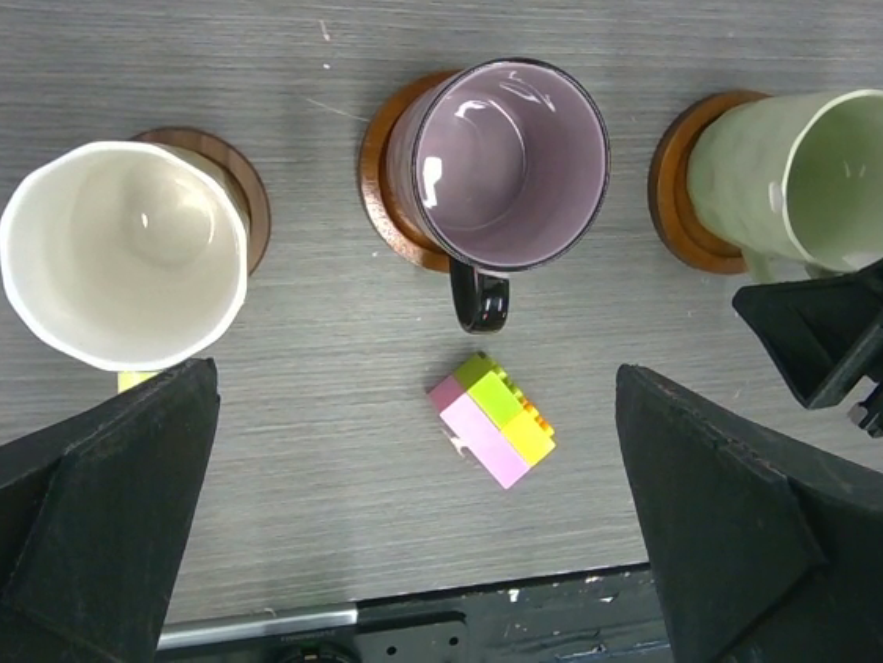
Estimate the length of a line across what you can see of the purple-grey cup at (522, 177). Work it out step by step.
Actual size ≈ 9.0 cm
Edges: (422, 230), (606, 133)
Size in pixels = sqrt((606 - 422)^2 + (230 - 133)^2) = 208 px
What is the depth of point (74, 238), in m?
0.287
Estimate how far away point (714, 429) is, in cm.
9.9
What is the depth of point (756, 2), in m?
0.396
